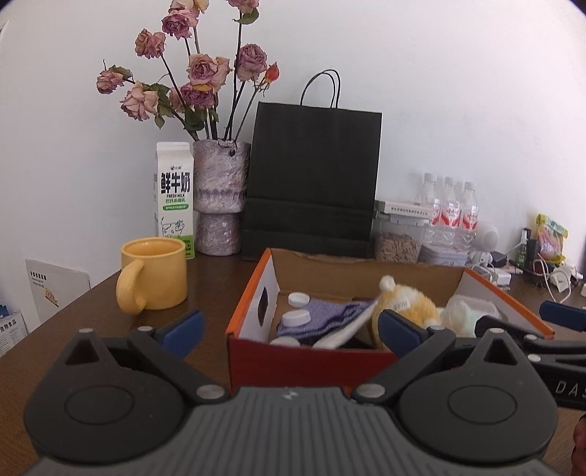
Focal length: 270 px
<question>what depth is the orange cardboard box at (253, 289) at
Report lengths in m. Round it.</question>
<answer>Approx. 0.26m</answer>
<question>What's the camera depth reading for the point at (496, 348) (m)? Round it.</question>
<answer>Approx. 0.07m</answer>
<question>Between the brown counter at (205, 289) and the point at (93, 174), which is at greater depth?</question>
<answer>The point at (93, 174)</answer>
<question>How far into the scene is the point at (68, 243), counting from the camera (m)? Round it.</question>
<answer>Approx. 0.69m</answer>
